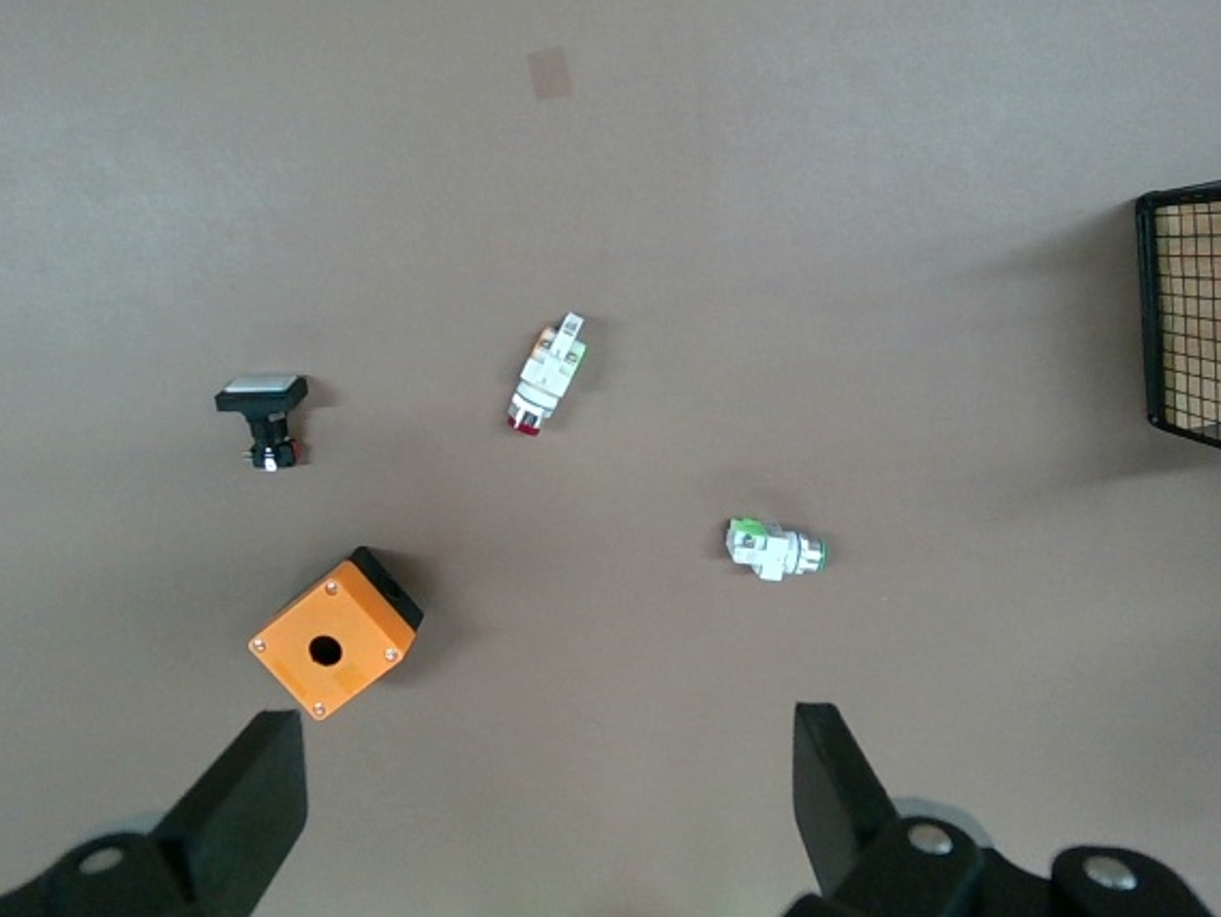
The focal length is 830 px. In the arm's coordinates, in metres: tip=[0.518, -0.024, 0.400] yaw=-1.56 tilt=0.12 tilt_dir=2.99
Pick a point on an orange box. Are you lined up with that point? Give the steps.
Orange box: at (335, 630)
Spot straight below the gripper: (602, 382)
Error right in the image ≈ -0.173 m
Error up in the image ≈ -0.146 m
Image right, in the arm's axes = (cos(yaw), sin(yaw)) = (cos(-1.56), sin(-1.56)) = (0.011, -1.000)
Image up, in the arm's axes = (-sin(yaw), cos(yaw)) = (1.000, 0.011)
Move = error right × image right + error up × image up = -0.173 × (0.011, -1.000) + (-0.146) × (1.000, 0.011) = (-0.148, 0.171) m
New position = tip + move = (0.518, -0.024) + (-0.148, 0.171) = (0.370, 0.147) m
Length of the move = √((-0.148)² + 0.171²) = 0.226 m
Lined up (within 0.02 m)? 0.226 ≥ 0.02, so no
